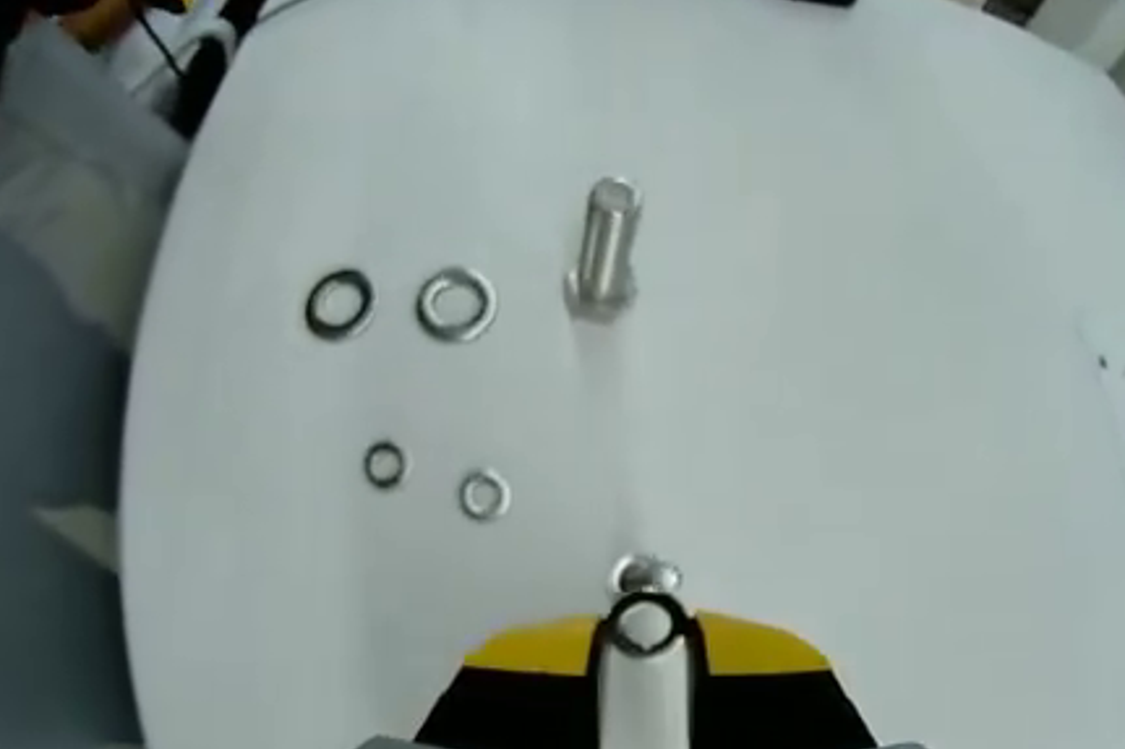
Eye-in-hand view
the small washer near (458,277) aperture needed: 3cm
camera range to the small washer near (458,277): 23cm
